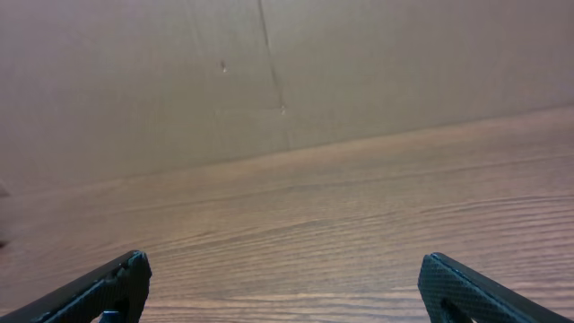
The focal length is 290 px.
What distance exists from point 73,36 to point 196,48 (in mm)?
265

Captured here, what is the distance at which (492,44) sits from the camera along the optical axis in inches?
20.71

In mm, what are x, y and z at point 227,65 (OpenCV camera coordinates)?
(-117, -194, 593)

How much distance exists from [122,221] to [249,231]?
10.93 inches

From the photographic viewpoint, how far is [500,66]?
539 millimetres

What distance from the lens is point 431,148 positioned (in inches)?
20.36

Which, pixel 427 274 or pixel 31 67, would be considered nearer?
pixel 427 274

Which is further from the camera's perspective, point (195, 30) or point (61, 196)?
point (61, 196)

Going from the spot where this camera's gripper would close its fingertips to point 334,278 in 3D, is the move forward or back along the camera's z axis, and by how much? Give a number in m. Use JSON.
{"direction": "forward", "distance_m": 0.219}

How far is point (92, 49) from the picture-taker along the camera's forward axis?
0.609 meters

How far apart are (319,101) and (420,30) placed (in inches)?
8.83

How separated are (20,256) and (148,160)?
29.4cm

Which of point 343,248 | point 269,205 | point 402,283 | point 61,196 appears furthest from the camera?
point 61,196

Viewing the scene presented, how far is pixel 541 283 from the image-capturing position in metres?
0.258

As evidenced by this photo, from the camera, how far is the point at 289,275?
33.2cm

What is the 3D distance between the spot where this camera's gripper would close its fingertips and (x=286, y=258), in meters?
0.277

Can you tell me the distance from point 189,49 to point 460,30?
51.6cm

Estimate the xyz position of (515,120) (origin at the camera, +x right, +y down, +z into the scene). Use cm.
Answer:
(43.1, -7.4, 53.8)

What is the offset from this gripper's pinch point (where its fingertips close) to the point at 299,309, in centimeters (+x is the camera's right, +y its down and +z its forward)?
(1.5, 11.5, 19.6)

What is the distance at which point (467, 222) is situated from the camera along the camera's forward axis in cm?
34.3

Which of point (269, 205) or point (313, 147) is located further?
point (313, 147)

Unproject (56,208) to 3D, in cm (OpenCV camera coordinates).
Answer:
(-53.1, 11.3, 67.0)

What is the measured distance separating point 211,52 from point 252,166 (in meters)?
0.248

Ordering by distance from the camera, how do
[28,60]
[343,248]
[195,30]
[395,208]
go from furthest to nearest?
1. [28,60]
2. [195,30]
3. [395,208]
4. [343,248]

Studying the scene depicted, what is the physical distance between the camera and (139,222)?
1.702ft

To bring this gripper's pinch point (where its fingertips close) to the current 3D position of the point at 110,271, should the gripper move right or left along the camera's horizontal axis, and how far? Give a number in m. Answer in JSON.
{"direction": "left", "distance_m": 0.045}

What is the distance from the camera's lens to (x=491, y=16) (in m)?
0.509
